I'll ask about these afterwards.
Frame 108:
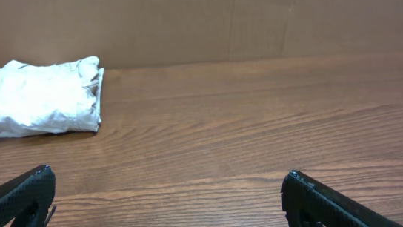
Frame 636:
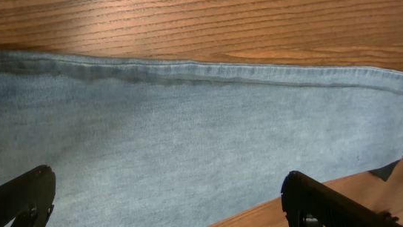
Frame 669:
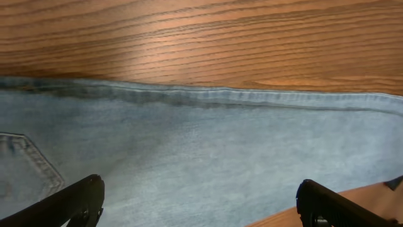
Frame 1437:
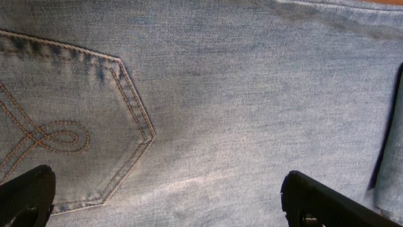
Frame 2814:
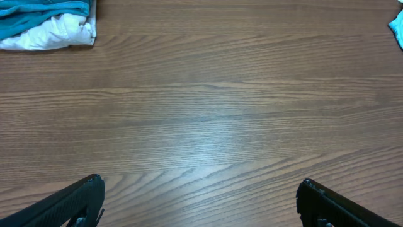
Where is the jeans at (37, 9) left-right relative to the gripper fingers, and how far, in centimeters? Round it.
left 29 cm
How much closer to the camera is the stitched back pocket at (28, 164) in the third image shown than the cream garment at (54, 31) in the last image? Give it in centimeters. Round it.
15 cm
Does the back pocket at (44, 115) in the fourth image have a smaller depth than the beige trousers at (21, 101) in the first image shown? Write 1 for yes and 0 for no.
1
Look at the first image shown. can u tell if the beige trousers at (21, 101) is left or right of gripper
left
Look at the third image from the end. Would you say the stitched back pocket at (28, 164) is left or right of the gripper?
left
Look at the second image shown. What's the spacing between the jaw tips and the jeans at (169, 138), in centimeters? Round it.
18 cm
